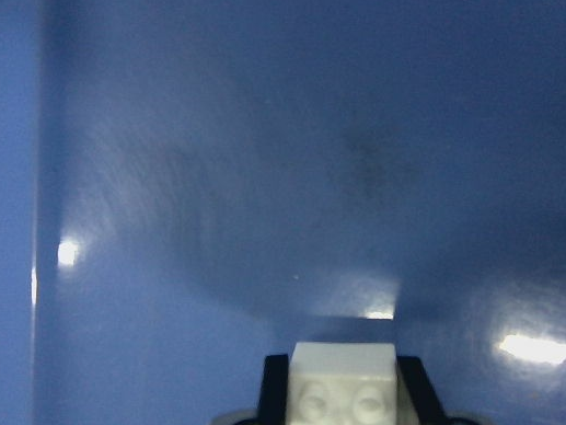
Along the camera's viewing axis, the point at (x=304, y=126) is sixteen centimetres out.
The depth of the point at (x=405, y=167) is sixteen centimetres.
The point at (x=381, y=297) lies at roughly seventeen centimetres from the camera.
The point at (x=475, y=291) lies at roughly sixteen centimetres from the camera.
The distance from the point at (x=405, y=167) to the point at (x=142, y=254) is nine centimetres.
The depth of the point at (x=440, y=264) is sixteen centimetres.
